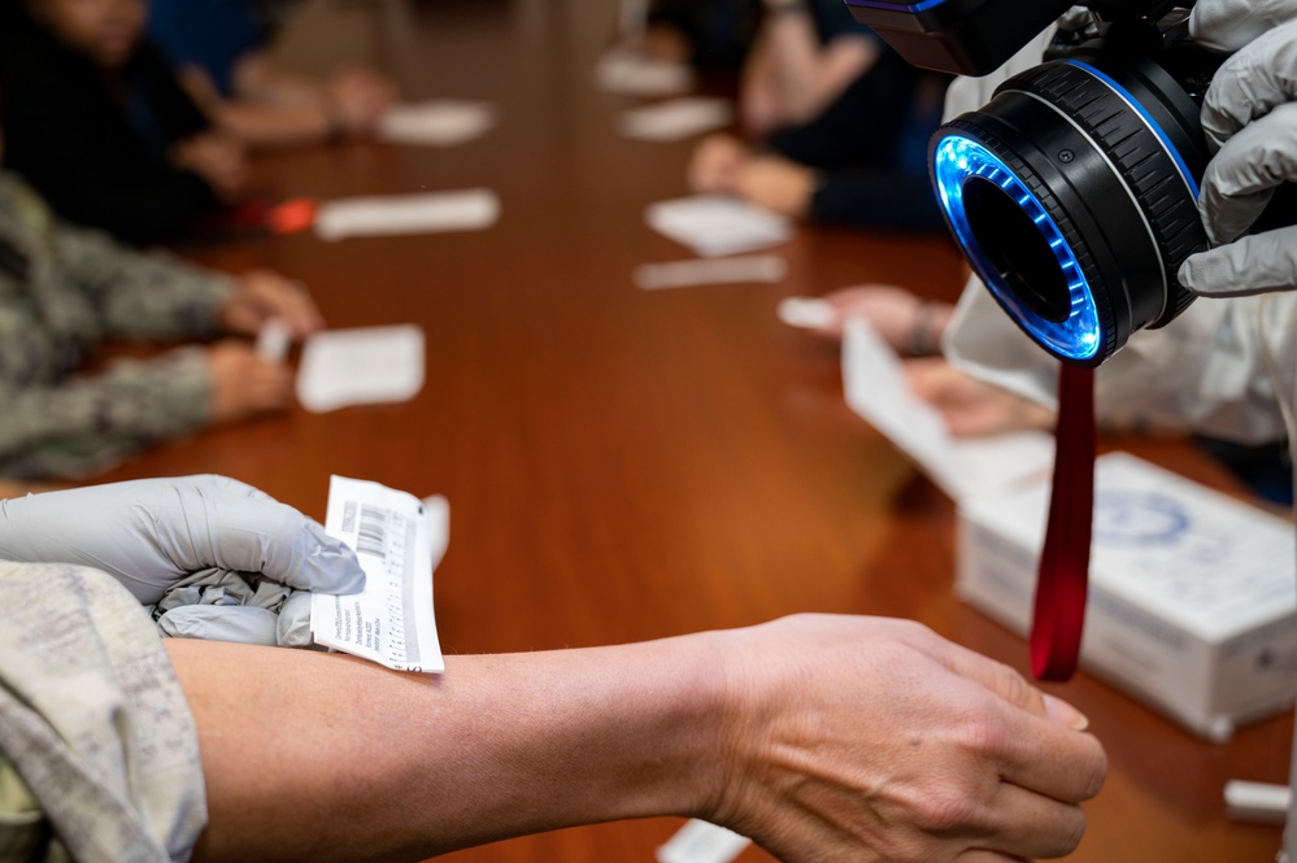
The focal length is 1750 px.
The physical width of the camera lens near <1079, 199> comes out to 8.0 centimetres.
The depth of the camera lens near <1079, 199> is 44.5 centimetres.
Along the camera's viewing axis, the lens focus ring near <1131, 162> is 44.9 centimetres out.
